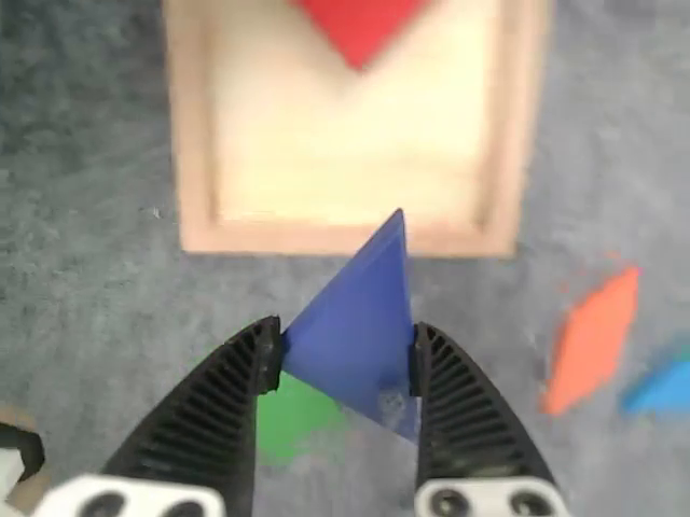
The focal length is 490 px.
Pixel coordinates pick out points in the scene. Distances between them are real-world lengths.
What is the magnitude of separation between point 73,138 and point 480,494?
154 millimetres

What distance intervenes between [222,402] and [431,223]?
0.115 metres

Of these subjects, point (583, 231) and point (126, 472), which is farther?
point (583, 231)

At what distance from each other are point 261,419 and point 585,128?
17.4 centimetres

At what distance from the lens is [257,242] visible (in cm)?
17.4

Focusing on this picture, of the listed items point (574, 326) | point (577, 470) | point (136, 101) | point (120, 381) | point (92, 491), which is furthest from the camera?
point (577, 470)

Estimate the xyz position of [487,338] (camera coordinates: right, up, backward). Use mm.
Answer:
(64, -37, -215)

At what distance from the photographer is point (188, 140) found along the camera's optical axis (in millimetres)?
160

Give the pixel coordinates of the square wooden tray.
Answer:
(192,130)

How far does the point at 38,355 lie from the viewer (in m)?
0.177

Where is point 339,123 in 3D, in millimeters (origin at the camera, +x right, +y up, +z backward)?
(-1, 45, -171)

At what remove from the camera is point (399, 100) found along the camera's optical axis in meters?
0.172

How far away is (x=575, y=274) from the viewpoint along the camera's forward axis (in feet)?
0.701

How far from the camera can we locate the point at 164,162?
0.539 ft

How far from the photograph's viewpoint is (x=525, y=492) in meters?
0.077

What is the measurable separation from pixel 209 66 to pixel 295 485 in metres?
0.175

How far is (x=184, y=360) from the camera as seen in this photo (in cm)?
18.9

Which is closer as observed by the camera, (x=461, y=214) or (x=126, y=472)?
(x=126, y=472)
